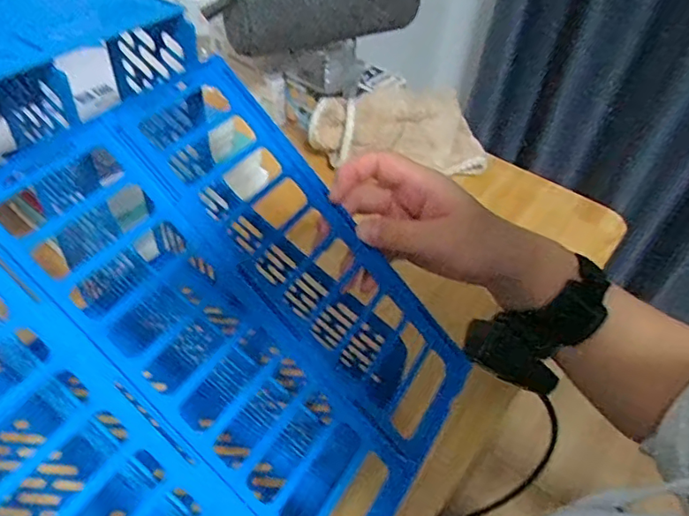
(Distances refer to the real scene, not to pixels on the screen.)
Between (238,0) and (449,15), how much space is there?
1243mm

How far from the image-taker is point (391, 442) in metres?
0.30

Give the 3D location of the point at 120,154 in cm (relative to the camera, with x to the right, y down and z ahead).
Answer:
(-11.0, -5.1, 25.8)

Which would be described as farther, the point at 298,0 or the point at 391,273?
the point at 298,0

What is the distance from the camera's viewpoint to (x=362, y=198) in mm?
341

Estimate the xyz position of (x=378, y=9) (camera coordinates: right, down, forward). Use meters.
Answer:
(0.036, -0.261, 0.555)

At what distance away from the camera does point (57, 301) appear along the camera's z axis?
225mm

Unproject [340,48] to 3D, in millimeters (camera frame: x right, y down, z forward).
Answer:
(-4, -236, 594)

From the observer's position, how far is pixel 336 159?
58.8 cm

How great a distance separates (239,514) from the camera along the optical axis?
24.6 centimetres

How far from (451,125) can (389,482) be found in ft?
1.38

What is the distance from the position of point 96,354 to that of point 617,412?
1.152 ft

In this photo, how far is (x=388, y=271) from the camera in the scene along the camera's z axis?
1.102ft

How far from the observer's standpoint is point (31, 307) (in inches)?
8.62

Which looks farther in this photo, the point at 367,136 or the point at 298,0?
the point at 367,136

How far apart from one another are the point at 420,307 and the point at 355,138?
0.28m

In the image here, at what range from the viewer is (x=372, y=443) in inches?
11.72

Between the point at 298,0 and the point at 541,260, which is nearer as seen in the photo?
the point at 541,260

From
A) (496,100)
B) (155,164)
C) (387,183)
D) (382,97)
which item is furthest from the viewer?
(496,100)

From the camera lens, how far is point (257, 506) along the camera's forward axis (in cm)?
25.1

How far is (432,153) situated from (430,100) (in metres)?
0.06

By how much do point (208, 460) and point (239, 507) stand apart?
2.6 cm

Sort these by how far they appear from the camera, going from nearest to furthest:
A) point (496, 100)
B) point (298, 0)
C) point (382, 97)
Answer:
point (298, 0) < point (382, 97) < point (496, 100)
